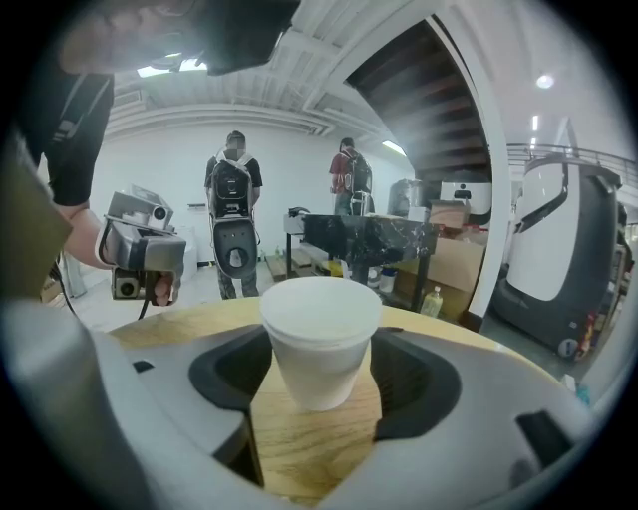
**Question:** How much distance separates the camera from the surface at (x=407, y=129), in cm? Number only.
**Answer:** 162.2

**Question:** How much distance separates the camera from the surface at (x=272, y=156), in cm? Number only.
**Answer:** 241.3

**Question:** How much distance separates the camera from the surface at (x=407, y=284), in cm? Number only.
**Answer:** 104.6

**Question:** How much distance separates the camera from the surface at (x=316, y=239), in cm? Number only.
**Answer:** 68.4

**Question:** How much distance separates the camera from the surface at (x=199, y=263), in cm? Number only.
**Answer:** 226.6

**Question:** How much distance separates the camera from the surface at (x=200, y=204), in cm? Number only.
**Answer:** 207.5

